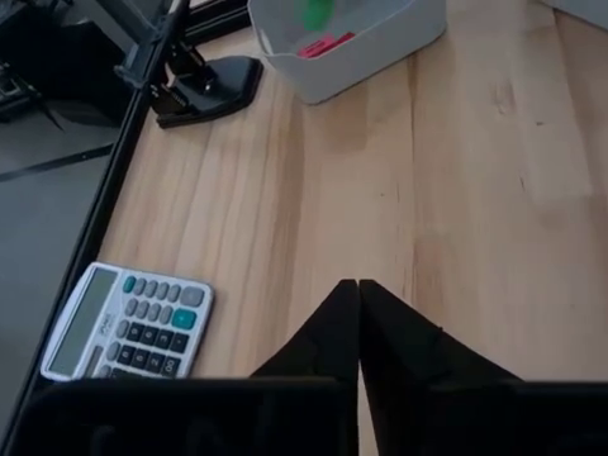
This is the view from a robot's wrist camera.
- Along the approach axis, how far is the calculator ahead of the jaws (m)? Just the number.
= 0.249
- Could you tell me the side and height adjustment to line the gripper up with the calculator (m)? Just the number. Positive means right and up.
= -0.199, -0.159
